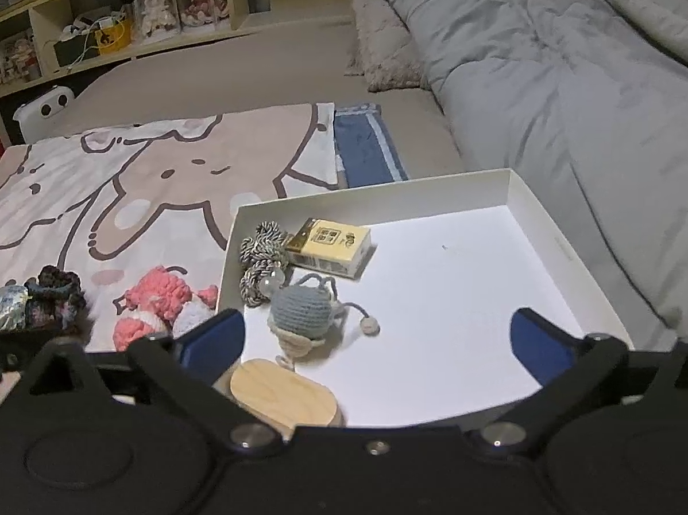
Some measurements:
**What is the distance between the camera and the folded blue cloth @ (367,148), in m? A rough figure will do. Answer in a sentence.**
The estimated depth of the folded blue cloth @ (367,148) from the camera is 0.61 m.

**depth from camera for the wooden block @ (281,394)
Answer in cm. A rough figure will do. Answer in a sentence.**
The camera is separated from the wooden block @ (281,394) by 29 cm.

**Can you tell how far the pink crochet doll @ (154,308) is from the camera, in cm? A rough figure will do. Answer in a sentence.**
The camera is separated from the pink crochet doll @ (154,308) by 35 cm.

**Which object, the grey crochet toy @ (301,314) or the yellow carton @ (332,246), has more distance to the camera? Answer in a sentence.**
When the grey crochet toy @ (301,314) and the yellow carton @ (332,246) are compared by camera distance, the farther is the yellow carton.

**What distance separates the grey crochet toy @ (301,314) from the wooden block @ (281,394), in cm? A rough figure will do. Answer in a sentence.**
From the grey crochet toy @ (301,314) to the wooden block @ (281,394) it is 7 cm.

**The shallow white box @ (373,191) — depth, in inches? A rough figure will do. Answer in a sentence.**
The distance between the lens and the shallow white box @ (373,191) is 18 in.

